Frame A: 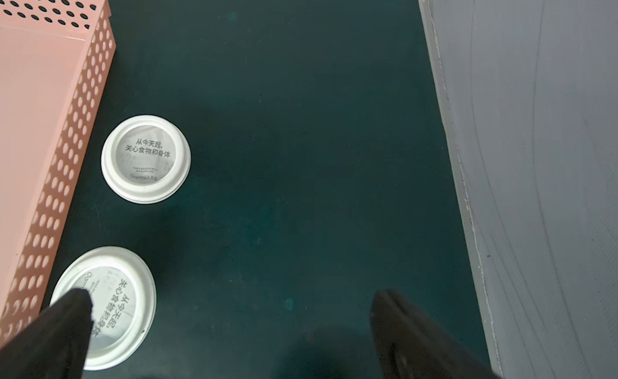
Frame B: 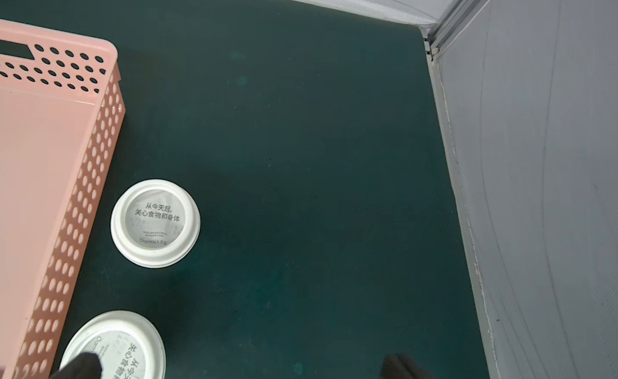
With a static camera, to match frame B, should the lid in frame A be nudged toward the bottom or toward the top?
toward the bottom
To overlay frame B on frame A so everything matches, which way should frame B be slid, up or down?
up
